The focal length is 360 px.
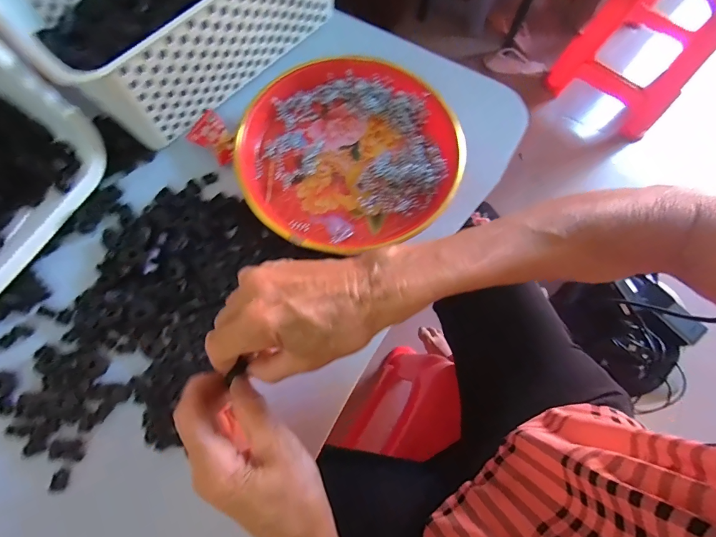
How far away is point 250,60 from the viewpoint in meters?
0.383

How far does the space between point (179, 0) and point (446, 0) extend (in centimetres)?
140.7

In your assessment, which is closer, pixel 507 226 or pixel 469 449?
pixel 507 226

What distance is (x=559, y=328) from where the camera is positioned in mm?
469

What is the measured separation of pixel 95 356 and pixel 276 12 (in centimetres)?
36.7

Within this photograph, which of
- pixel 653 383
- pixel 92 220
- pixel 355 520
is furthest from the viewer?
pixel 653 383

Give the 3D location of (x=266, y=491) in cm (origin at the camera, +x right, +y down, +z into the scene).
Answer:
(-5.4, 13.3, 21.6)

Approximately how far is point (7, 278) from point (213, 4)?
11.73 inches

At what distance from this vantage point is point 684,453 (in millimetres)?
230

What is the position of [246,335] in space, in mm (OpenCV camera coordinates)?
(-65, 38, 210)

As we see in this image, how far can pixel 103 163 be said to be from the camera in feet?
1.156

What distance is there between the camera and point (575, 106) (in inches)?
52.74

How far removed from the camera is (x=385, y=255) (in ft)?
0.783

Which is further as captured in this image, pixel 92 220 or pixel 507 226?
pixel 92 220

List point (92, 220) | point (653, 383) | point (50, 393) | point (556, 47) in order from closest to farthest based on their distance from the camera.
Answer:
point (50, 393) → point (92, 220) → point (653, 383) → point (556, 47)

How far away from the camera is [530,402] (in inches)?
18.26

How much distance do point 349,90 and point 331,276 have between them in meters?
0.259

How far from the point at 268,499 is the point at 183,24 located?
1.175 ft

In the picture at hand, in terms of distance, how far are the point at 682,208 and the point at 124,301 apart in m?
0.418

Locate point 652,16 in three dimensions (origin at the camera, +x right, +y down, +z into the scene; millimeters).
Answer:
(1156, -987, 1425)

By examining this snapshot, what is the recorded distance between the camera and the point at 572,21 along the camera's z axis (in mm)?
1594

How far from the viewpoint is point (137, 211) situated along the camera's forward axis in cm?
35.4
